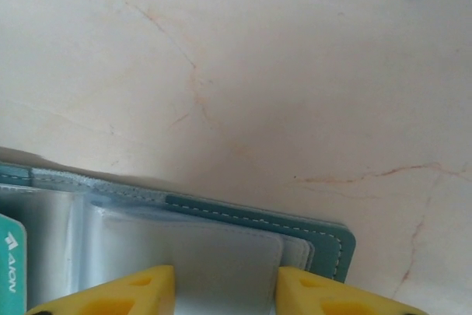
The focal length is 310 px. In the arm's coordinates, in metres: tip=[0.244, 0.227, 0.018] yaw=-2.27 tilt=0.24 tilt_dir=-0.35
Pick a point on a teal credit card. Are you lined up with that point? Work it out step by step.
Teal credit card: pixel (2, 234)
Spot straight below the gripper: (226, 281)
Gap right in the image ≈ -0.062 m
Gap up in the image ≈ 0.017 m
Image right, in the arm's axes = (cos(yaw), sin(yaw)) = (cos(-2.27), sin(-2.27)) = (-0.644, -0.765)
Image up, in the arm's axes = (-sin(yaw), cos(yaw)) = (0.765, -0.644)
Move = gap right × image right + gap up × image up = -0.062 × (-0.644, -0.765) + 0.017 × (0.765, -0.644) = (0.053, 0.036) m
Goal = tip + move = (0.244, 0.227) + (0.053, 0.036) = (0.297, 0.263) m
Length of the move = √(0.053² + 0.036²) = 0.064 m
Lined up (within 0.02 m)? 0.064 ≥ 0.02, so no
